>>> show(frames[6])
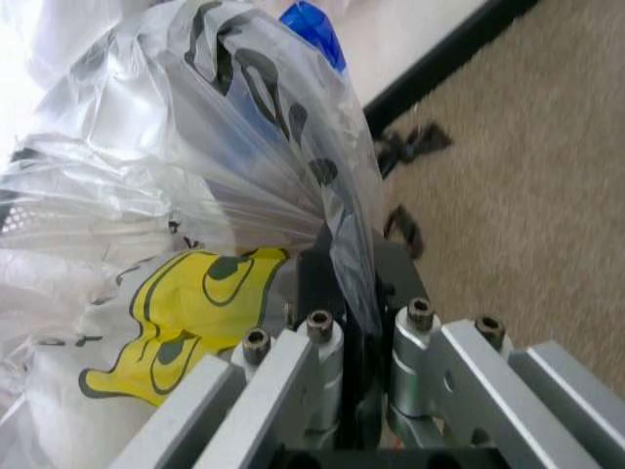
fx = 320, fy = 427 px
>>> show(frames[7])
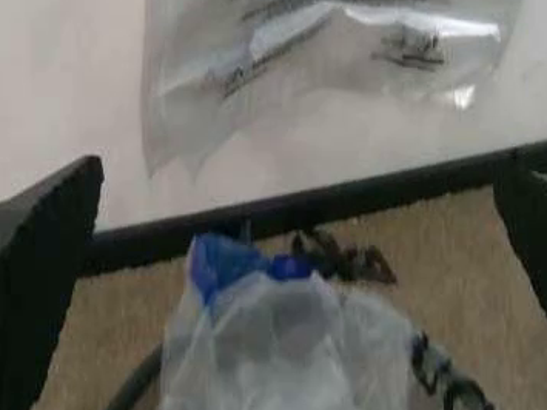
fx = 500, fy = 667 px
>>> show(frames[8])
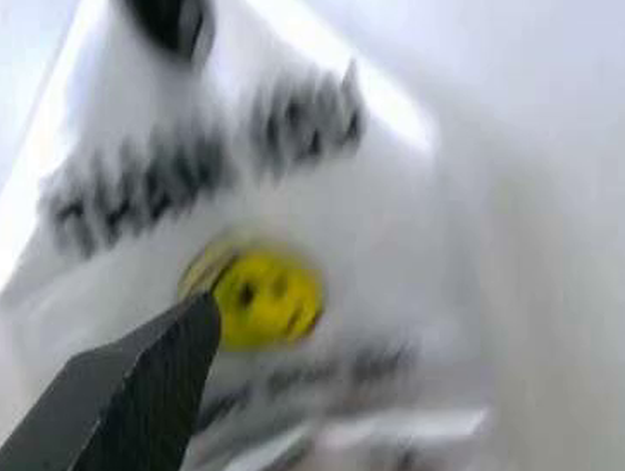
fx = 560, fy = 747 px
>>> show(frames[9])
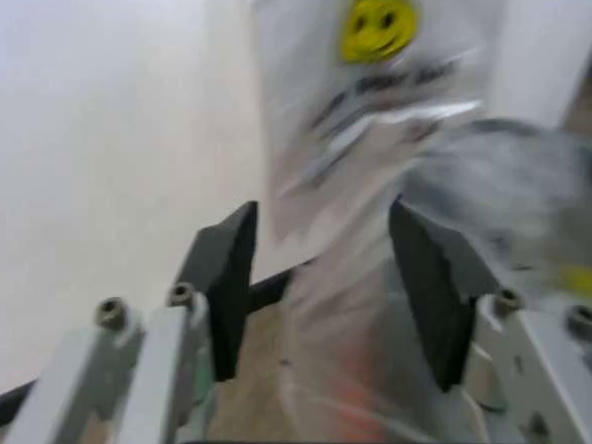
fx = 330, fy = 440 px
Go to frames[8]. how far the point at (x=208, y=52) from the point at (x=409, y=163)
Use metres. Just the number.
0.147
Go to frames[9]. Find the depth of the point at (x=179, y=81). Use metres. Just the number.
0.367
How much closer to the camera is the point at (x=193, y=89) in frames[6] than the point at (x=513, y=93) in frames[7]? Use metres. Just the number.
0.494
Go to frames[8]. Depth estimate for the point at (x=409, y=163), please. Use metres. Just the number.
0.364
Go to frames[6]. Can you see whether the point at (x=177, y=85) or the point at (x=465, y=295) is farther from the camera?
point at (x=465, y=295)
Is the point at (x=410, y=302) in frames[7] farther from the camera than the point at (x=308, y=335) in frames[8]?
Yes.
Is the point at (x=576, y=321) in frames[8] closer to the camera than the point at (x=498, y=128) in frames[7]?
Yes.
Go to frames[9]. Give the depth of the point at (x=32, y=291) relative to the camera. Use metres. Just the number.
0.428
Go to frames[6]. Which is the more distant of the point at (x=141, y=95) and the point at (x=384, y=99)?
point at (x=384, y=99)
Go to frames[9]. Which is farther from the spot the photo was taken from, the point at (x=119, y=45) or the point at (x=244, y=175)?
point at (x=244, y=175)
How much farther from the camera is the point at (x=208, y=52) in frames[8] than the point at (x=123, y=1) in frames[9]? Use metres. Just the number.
0.089
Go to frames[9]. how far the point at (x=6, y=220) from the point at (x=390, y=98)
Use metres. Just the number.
0.481
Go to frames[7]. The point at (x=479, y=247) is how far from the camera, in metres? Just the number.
0.680
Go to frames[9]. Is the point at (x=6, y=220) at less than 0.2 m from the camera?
No.
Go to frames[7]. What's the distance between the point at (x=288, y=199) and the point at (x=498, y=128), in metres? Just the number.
0.297
